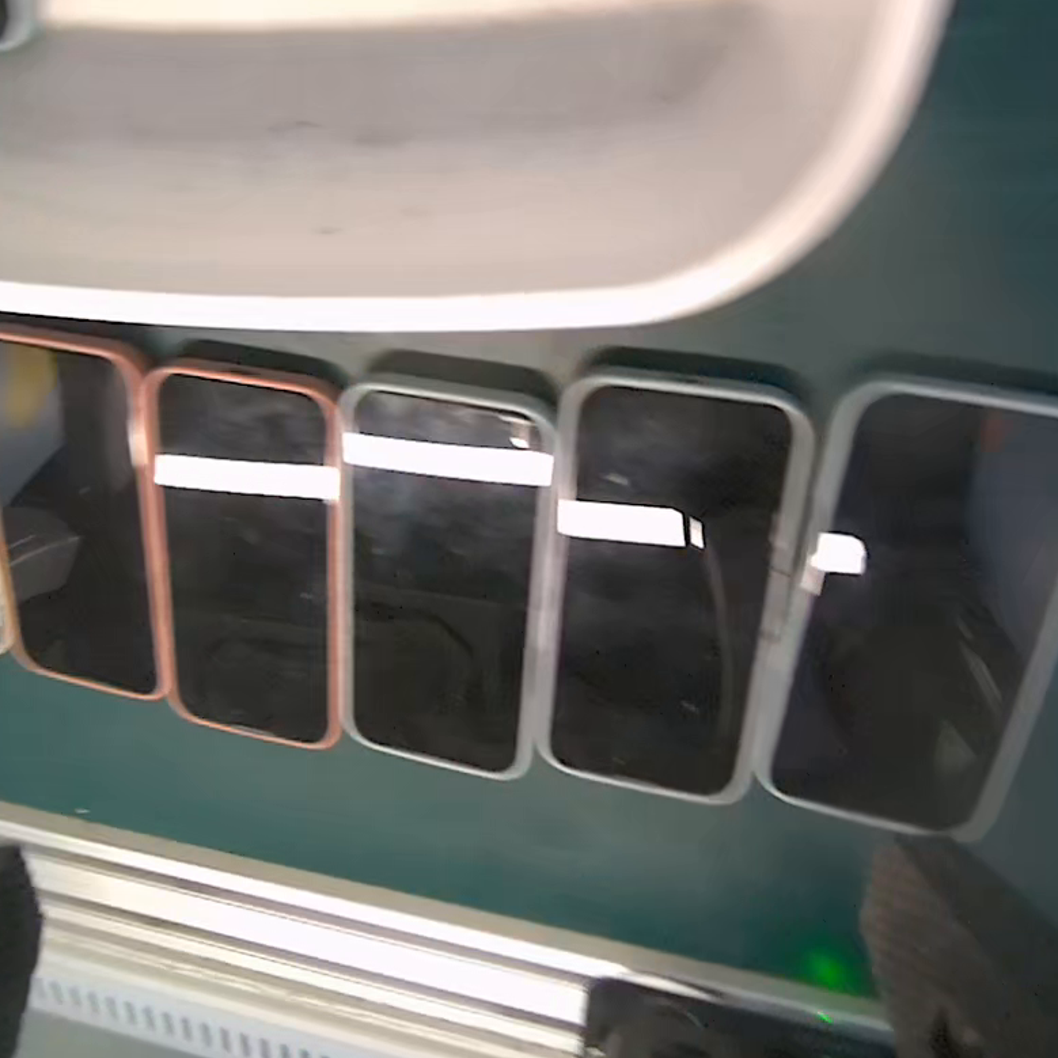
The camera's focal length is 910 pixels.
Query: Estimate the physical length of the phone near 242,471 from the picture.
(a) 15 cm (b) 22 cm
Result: a
